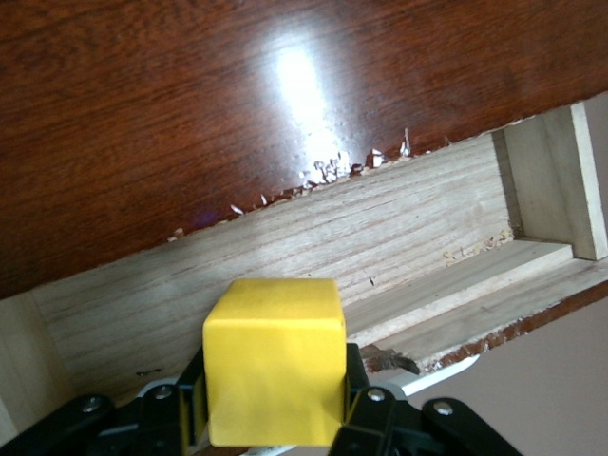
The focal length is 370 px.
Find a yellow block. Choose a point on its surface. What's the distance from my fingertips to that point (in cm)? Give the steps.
Where the fingertips would meet: pixel (282, 363), depth ≈ 16.4 cm
Yellow block: pixel (273, 332), depth ≈ 12.9 cm
Ahead = object depth - fingertip depth = 12.9 - 16.4 = -3.5 cm
Right of the fingertips ≈ -0.1 cm
Down from the fingertips ≈ -2.4 cm
Total distance = √(ahead² + right² + down²) = √((-3.5)² + (-0.1)² + (-2.4)²) = 4.2 cm
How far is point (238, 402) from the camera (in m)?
0.131
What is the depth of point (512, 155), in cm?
24.8
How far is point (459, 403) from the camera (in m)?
0.108
